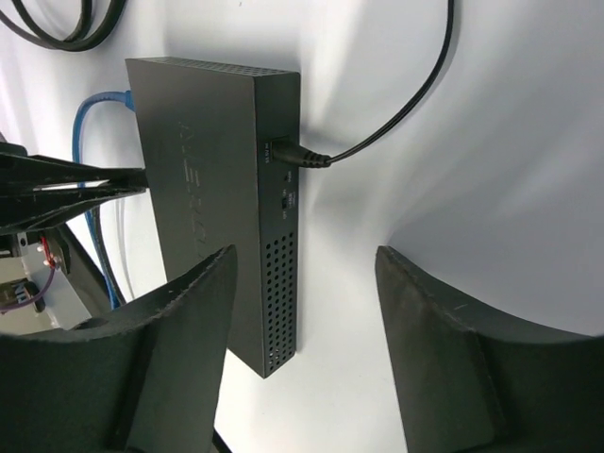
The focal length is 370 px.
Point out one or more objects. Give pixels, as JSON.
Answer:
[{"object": "black power cable", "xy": [404, 112]}]

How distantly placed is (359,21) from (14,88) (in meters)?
0.471

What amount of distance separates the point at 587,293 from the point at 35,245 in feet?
2.171

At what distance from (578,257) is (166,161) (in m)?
0.177

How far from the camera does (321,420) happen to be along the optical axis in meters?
0.205

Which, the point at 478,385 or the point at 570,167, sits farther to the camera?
the point at 570,167

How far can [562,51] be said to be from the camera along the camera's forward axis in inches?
3.58

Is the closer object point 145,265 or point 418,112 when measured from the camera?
point 418,112

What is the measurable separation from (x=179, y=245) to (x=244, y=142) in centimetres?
9.3

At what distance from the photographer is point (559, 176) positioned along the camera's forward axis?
0.324ft

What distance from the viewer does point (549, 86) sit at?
0.095 m

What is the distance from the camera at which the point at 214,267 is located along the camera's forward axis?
0.128 metres

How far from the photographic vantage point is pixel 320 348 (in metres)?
0.188

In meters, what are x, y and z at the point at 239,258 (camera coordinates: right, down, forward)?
(-0.031, 0.013, 0.172)

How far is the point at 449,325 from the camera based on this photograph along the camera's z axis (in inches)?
3.05

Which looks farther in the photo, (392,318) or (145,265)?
(145,265)

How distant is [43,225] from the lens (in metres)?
0.237

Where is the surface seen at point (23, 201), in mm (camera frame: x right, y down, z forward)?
(-167, -17, 215)
